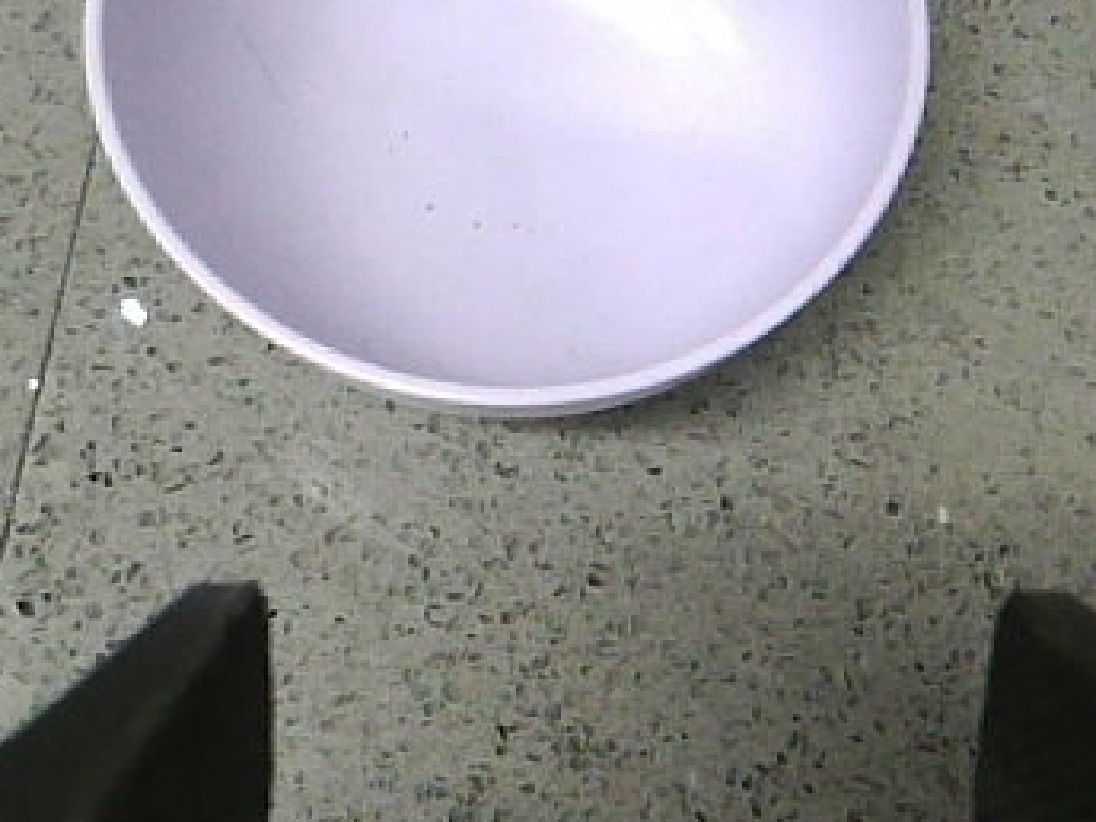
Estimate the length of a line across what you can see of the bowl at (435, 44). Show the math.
True size: about 13.0 cm
Endpoints: (87, 44), (925, 44)
Apparent size = 925 - 87 = 838 px
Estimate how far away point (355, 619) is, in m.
0.270
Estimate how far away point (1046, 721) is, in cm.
10.7
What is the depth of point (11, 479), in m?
0.275
